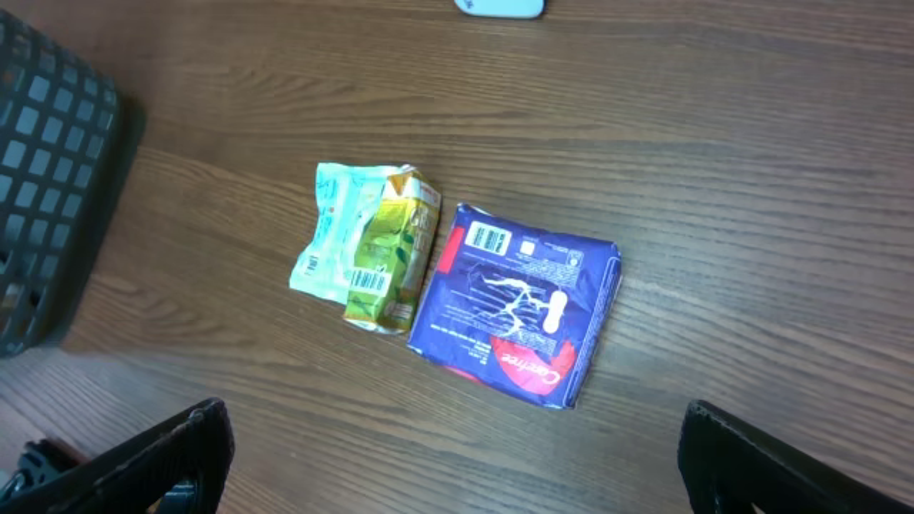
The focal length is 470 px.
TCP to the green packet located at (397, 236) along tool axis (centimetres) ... 27.8
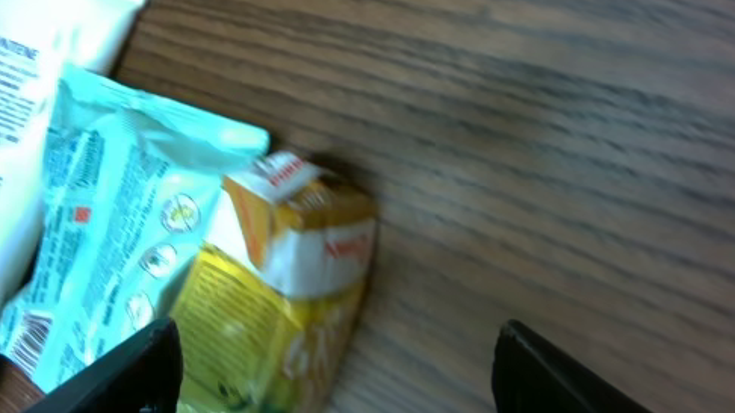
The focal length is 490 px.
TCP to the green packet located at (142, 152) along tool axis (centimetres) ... 7.9
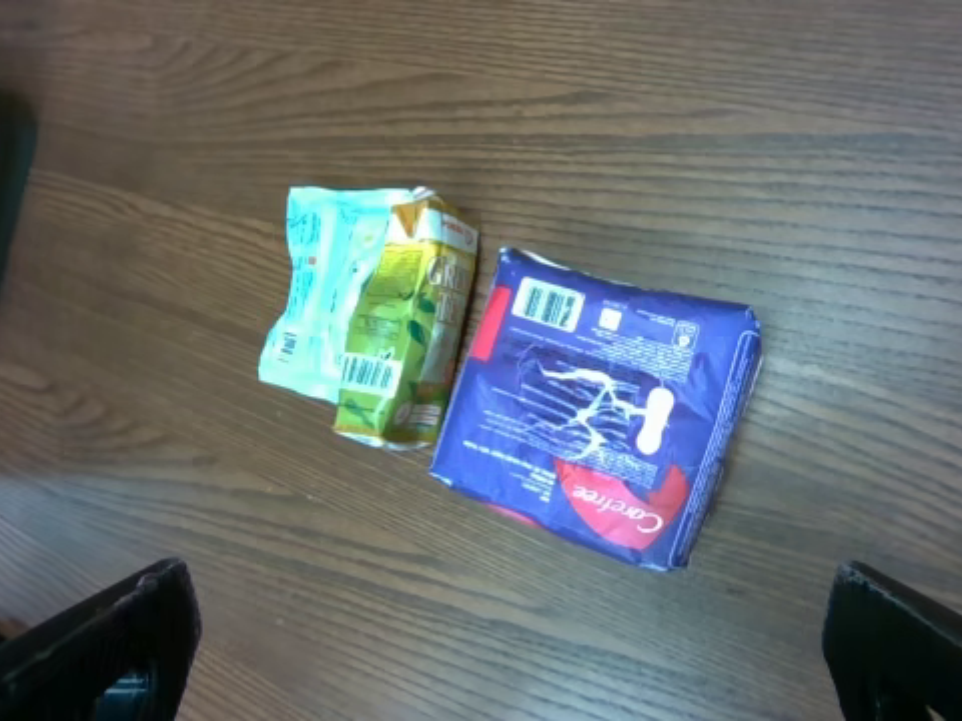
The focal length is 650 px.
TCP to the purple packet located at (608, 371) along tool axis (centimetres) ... 19.0
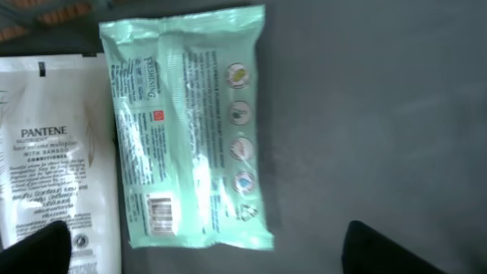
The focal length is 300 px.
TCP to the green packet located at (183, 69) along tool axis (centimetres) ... 8.1
